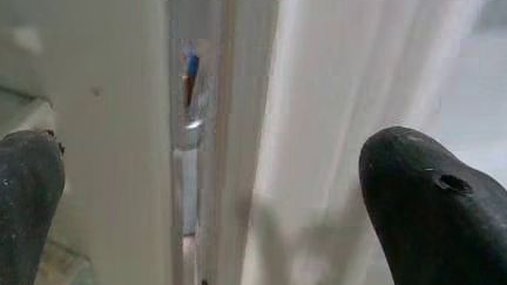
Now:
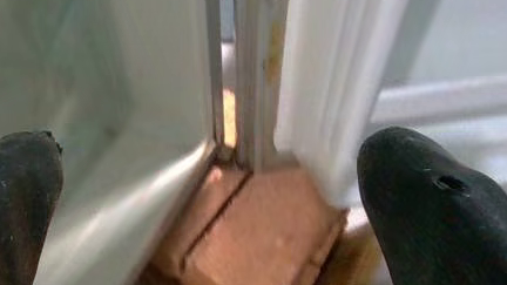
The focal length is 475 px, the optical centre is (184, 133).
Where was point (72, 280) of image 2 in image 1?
out of view
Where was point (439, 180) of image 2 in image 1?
on the gripper
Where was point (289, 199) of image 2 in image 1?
out of view
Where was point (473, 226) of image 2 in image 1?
on the gripper
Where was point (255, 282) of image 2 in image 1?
out of view
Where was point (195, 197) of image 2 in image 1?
out of view
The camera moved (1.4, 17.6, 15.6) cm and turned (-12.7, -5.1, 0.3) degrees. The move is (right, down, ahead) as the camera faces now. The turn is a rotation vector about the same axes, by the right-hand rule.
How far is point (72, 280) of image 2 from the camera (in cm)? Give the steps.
Match in image 1: out of view, so can't triangulate
Estimated depth ~ 38.4 cm
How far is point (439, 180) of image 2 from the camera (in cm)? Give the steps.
Match in image 1: it moves with the camera, so can't triangulate
Estimated depth ~ 7.4 cm
